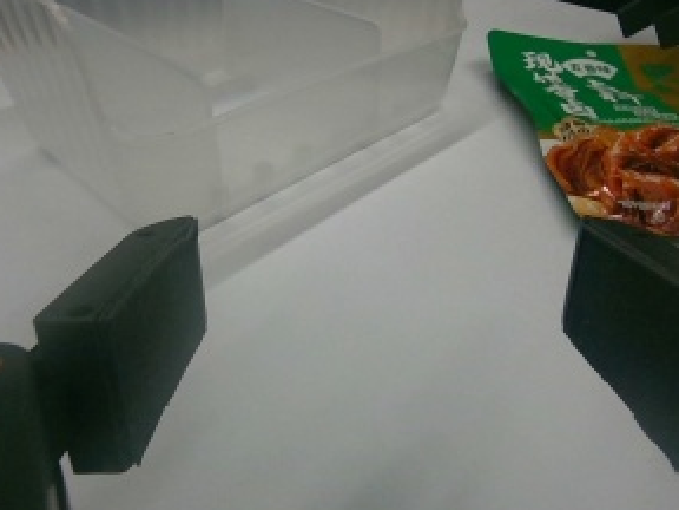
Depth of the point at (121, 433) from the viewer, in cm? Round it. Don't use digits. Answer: eight centimetres
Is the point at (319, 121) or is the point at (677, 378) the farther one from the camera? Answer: the point at (319, 121)
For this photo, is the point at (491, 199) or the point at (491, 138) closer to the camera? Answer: the point at (491, 199)
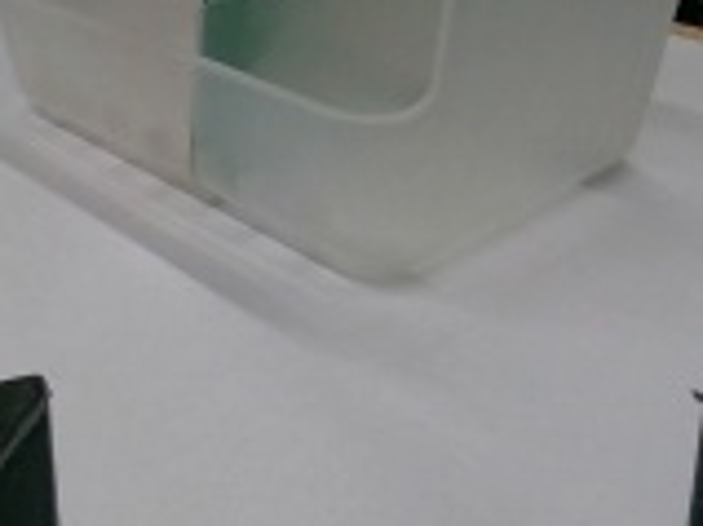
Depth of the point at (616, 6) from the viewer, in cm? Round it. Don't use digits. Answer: twenty-eight centimetres
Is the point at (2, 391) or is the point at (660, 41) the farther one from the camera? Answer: the point at (660, 41)
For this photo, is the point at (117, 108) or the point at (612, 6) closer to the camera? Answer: the point at (612, 6)
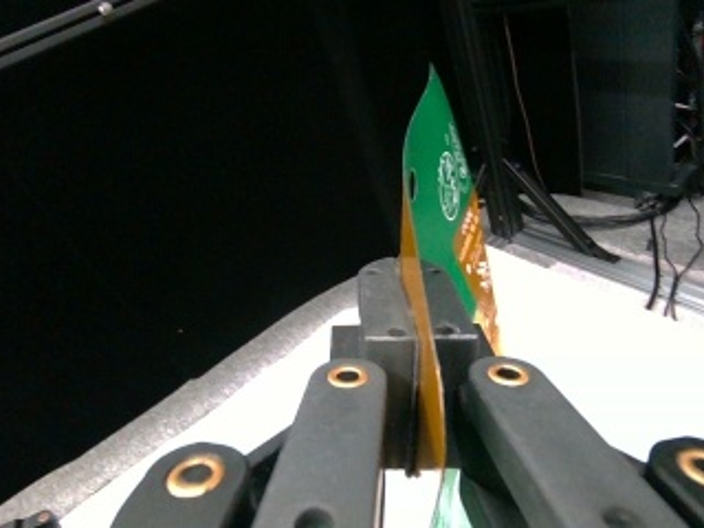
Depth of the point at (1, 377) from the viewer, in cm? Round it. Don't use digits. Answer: one hundred six centimetres
